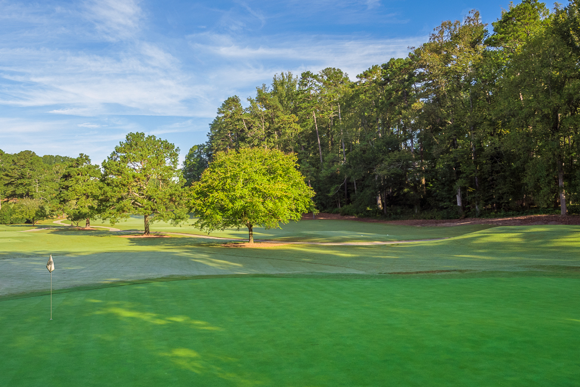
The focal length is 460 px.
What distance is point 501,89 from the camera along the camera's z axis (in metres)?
46.3

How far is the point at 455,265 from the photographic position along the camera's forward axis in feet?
69.2

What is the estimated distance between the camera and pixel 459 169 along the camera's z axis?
52.9m

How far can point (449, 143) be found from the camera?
5251 centimetres

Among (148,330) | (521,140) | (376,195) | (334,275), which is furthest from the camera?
(376,195)

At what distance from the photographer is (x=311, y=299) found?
1272 cm

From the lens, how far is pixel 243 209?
1257 inches

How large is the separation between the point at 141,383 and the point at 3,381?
200 cm

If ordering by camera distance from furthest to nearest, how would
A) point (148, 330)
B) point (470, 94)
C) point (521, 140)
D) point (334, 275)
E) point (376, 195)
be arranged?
point (376, 195) → point (470, 94) → point (521, 140) → point (334, 275) → point (148, 330)

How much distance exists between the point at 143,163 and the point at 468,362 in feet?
128

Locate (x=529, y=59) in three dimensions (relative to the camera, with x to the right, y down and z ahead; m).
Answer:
(20.31, -11.51, 41.55)

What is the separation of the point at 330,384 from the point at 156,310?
20.6 ft

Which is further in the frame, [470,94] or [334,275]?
[470,94]

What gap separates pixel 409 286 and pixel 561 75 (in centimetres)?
3359

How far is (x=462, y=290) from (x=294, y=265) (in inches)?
397

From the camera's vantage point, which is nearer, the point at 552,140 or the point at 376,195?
the point at 552,140

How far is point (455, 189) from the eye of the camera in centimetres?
5495

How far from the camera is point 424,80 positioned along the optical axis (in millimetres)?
53655

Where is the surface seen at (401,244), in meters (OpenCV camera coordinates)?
(7.91, 3.67, 34.24)

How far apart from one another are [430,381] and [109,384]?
4413mm

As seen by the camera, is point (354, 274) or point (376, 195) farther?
point (376, 195)

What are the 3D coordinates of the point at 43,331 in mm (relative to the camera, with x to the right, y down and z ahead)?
(-5065, 2828, 9086)

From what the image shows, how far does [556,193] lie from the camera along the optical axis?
136 ft
